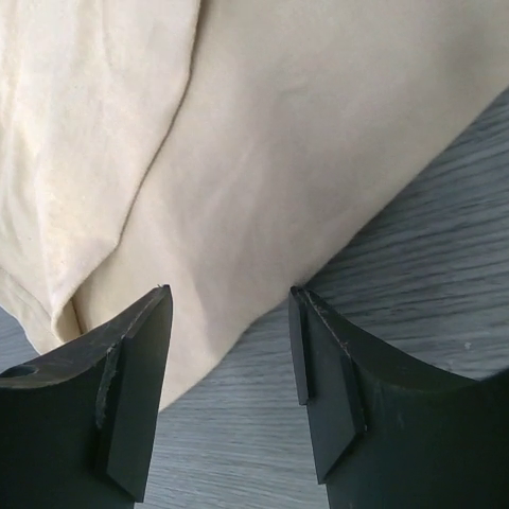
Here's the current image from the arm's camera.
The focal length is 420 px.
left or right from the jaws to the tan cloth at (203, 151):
Left
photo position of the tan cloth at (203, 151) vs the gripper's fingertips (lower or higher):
Higher
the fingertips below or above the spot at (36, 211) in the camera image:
Below
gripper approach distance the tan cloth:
2 inches
